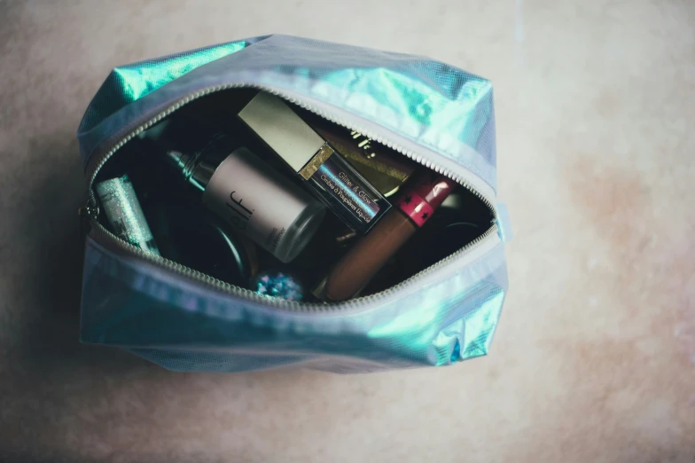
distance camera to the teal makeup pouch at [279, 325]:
25 centimetres
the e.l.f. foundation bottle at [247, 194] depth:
27 centimetres
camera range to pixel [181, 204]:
29 centimetres
